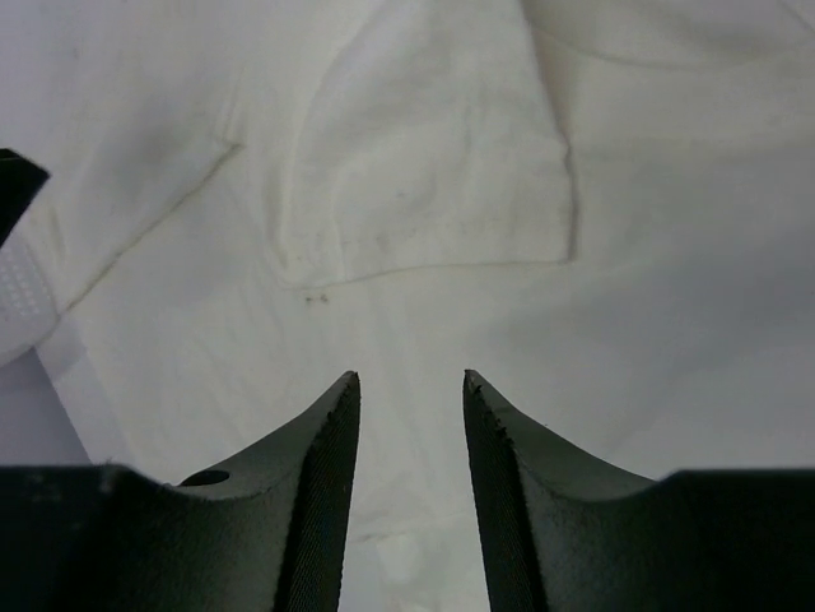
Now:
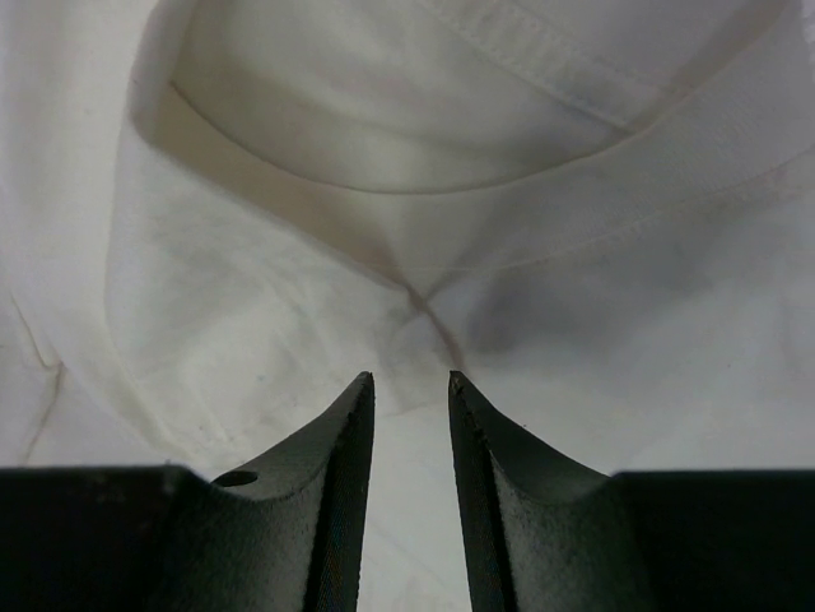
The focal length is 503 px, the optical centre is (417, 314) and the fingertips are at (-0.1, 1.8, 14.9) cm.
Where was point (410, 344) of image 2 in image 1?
[542, 200]
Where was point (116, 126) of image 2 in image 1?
out of view
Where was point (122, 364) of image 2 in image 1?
[296, 147]
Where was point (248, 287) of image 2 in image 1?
[446, 98]
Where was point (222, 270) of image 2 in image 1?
[442, 64]
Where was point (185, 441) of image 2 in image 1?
[294, 246]
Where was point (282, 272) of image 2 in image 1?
[483, 89]
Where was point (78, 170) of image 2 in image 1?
out of view
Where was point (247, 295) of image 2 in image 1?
[439, 108]
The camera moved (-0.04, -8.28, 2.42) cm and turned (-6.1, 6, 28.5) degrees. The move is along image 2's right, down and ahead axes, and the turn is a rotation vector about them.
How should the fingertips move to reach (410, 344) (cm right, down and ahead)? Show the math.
Match in image 1: (542, 200)
Lens distortion: small
Corrected for the turn = (542, 200) rotated by (6.1, -6, -28.5) degrees = (409, 112)
Disparity in y = 112 - 344 = -232 px
Pixels from centre = 112 - 314 = -202 px
Depth = (focal length * move down - pixels from centre * move ahead) / disparity = (503 * (-8.28) - (-202) * 2.42) / (-232) = (-4164.84 - (-488.84)) / (-232) = -3676 / (-232) = 15.8 cm
Right of the camera = (x - centre x) * depth / focal length = (410 - 417) * 15.8 / 503 = -0.2 cm
Down from the camera = (y - centre y) * depth / focal length = (344 - 314) * 15.8 / 503 = 0.9 cm
Offset = (right, down, depth) - fingertips = (-0.2, 0.9, 15.8) - (-0.1, 1.8, 14.9) = (-0.1, -0.9, 0.9) cm
Would closing now pinch that exact spot? maybe
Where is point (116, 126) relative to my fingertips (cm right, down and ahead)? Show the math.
Match in image 1: out of view, so can't triangulate
Estimated depth ≈ 13.9 cm
Right of the camera ≈ -8.5 cm
Down from the camera ≈ -5.2 cm
Offset = (right, down, depth) - fingertips = (-8.5, -5.2, 13.9) - (-0.1, 1.8, 14.9) = (-8.4, -7.0, -1.0) cm
Would closing now pinch that exact spot? no
